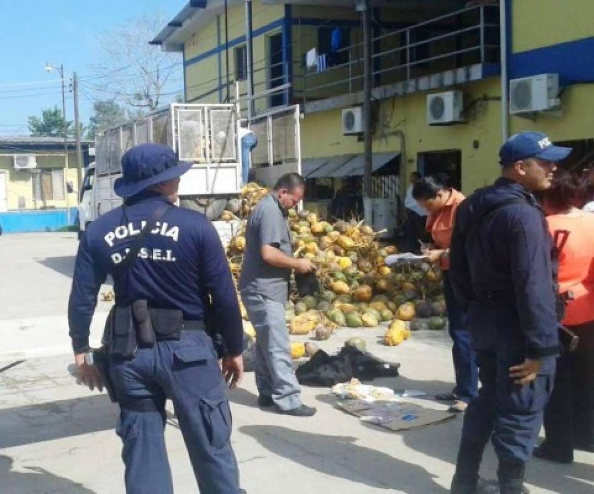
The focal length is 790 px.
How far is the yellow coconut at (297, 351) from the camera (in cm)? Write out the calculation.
Edge pixels: (298, 341), (298, 359)
Actual size: about 18.5 cm
Size in pixels = 359 - 341 = 18 px
Depth = focal length * actual size / size in pixels = 790 * 18.5 / 18 = 811.9 cm
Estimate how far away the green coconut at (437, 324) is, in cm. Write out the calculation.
Edge pixels: (427, 323), (446, 323)
Actual size: about 22.6 cm
Size in pixels = 446 - 427 = 19 px
Depth = focal length * actual size / size in pixels = 790 * 22.6 / 19 = 939.7 cm
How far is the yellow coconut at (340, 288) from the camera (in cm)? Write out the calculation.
Edge pixels: (332, 287), (349, 288)
Actual size: about 24.1 cm
Size in pixels = sqrt((349 - 332)^2 + (288 - 287)^2) = 17 px
Depth = focal length * actual size / size in pixels = 790 * 24.1 / 17 = 1119.9 cm
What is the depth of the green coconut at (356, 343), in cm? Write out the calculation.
Edge pixels: (345, 340), (366, 348)
Actual size: about 23.0 cm
Size in pixels = sqrt((366 - 345)^2 + (348 - 340)^2) = 22 px
Depth = focal length * actual size / size in pixels = 790 * 23.0 / 22 = 825.9 cm
